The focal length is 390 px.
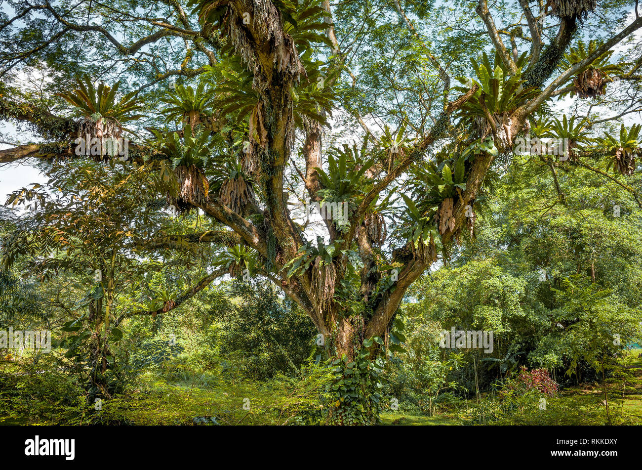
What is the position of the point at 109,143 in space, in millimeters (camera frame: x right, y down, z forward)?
(-2686, -1166, 4887)

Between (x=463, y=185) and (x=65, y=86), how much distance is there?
735 cm

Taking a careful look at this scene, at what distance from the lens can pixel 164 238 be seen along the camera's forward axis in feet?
20.9

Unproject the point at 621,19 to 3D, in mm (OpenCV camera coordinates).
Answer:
(5247, -3759, 6723)

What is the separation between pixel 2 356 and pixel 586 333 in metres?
9.48

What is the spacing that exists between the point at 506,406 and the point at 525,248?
646 cm

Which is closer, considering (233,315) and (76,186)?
(76,186)

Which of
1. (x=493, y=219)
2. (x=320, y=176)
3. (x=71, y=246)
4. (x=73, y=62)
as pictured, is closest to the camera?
(x=71, y=246)

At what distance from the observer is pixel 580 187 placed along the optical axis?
38.5ft

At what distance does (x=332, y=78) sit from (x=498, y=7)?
166 inches

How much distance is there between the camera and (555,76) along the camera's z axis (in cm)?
765

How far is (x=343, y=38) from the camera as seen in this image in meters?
8.57

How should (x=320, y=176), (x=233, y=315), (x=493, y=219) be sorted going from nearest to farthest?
(x=320, y=176) < (x=233, y=315) < (x=493, y=219)

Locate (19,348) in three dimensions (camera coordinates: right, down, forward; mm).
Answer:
(-5353, 2008, 6836)

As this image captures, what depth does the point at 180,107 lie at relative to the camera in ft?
19.7

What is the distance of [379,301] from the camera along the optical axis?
6.19 metres

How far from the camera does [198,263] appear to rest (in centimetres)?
1051

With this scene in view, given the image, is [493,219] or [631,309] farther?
[493,219]

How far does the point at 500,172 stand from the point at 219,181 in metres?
4.60

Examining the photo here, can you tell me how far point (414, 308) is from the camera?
11828 mm

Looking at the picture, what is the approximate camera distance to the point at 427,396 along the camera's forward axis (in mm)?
10867

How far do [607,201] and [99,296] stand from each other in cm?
1364

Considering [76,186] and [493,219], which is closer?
[76,186]
